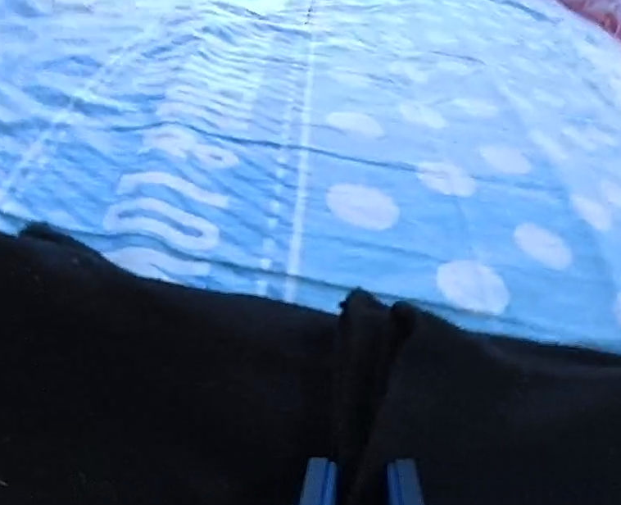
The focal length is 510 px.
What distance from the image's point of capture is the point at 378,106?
0.295m

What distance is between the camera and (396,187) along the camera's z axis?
23.3cm

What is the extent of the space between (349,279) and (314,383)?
2.36 inches

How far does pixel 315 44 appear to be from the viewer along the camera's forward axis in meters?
0.358

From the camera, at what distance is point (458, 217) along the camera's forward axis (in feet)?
0.744

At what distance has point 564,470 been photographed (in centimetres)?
12.7

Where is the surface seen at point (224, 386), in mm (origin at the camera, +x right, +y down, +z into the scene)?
(-22, 33, 122)

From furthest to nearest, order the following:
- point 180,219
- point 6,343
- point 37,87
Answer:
point 37,87 > point 180,219 > point 6,343

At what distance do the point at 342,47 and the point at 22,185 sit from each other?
26.2cm

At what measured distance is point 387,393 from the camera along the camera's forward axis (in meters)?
0.130

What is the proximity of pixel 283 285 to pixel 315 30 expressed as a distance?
0.285 meters

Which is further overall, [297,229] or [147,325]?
[297,229]

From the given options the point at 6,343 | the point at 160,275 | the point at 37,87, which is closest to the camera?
the point at 6,343

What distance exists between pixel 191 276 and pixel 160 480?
77mm

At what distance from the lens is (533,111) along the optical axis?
0.357m

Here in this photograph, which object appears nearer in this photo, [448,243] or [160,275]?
[160,275]

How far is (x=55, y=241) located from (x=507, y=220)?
19.8 cm

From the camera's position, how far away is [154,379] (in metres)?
0.117

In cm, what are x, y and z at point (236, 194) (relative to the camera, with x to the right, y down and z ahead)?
(-3.1, -2.4, 20.5)

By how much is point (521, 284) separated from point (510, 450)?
9.2 centimetres

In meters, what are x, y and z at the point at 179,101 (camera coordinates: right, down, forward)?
(-0.069, -0.082, 0.253)

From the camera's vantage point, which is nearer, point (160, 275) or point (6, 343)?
point (6, 343)

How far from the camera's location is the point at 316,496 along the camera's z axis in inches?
3.67
